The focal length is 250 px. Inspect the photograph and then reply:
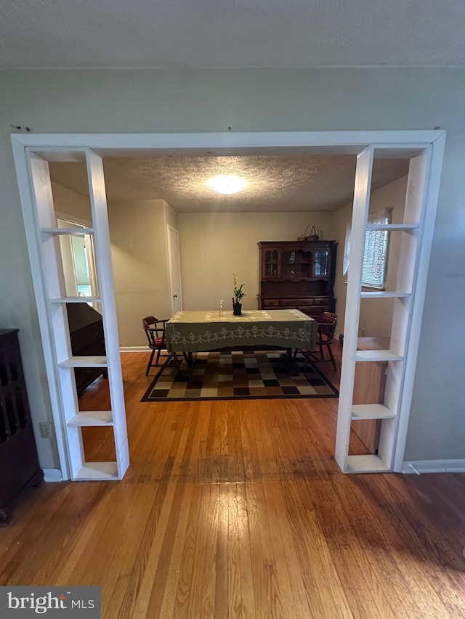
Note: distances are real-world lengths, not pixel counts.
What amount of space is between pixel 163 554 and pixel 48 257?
1778 mm

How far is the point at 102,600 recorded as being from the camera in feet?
3.69

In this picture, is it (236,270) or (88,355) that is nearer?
(88,355)

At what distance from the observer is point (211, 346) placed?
3162 mm

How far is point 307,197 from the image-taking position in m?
4.11

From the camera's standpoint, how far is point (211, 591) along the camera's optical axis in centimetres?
116

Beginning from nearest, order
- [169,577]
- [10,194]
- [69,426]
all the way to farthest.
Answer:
[169,577], [10,194], [69,426]

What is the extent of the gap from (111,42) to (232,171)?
70.8 inches

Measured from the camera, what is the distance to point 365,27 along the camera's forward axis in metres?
1.14

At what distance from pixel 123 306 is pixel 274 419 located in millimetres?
3224

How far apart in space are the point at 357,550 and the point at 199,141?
93.3 inches

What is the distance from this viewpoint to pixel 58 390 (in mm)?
1651

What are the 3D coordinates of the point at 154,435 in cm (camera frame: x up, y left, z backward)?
(-113, 70, -225)

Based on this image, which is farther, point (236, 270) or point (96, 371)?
point (236, 270)

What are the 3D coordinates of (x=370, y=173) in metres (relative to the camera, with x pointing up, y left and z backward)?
(0.79, -0.80, -1.46)

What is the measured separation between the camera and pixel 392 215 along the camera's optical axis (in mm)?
3355

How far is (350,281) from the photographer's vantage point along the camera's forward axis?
169 cm

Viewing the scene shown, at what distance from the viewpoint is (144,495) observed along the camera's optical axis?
165 centimetres

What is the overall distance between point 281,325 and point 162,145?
2.33 metres

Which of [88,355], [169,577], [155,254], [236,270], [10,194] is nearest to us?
[169,577]

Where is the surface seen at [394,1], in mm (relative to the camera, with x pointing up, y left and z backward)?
(1265, -667, -1036)

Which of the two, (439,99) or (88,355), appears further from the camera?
(88,355)

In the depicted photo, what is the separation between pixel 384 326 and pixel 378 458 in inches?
85.3
